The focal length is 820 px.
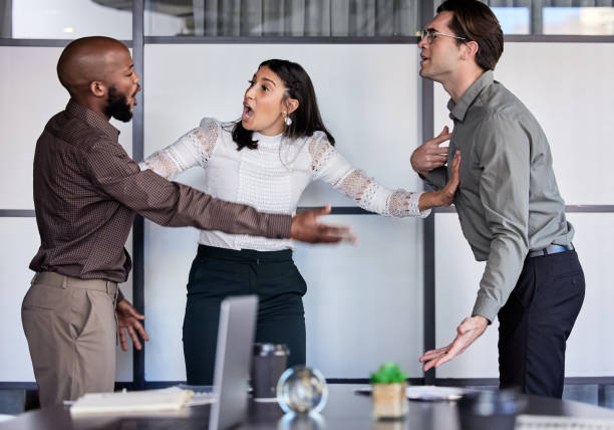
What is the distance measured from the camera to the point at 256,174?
136 inches

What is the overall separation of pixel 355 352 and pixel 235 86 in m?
1.48

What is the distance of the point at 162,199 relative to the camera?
2605 mm

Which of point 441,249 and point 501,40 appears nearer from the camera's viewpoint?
point 501,40

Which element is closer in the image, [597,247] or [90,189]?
[90,189]

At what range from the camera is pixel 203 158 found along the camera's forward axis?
352cm

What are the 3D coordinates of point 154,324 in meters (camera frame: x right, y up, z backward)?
(-0.78, -0.55, -4.13)

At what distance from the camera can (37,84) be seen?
4109 mm

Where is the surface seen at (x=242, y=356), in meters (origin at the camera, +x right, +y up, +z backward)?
(-0.15, -0.33, -1.90)

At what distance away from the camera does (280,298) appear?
3.47m

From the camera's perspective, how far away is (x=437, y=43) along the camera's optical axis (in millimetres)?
3219

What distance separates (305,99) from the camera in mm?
3602

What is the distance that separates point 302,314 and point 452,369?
3.26ft

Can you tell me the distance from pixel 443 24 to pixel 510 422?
1.98 metres

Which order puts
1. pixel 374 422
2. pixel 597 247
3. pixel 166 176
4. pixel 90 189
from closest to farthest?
pixel 374 422 < pixel 90 189 < pixel 166 176 < pixel 597 247

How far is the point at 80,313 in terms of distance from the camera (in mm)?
2781

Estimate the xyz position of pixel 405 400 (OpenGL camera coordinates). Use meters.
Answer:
(0.24, -0.44, -1.95)

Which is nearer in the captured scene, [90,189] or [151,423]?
[151,423]

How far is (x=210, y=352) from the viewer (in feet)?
11.0

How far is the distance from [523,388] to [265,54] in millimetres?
2145

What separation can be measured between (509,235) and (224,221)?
0.96 m

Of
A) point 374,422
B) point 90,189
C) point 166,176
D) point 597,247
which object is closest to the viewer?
point 374,422

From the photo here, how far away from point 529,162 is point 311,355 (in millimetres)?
1740
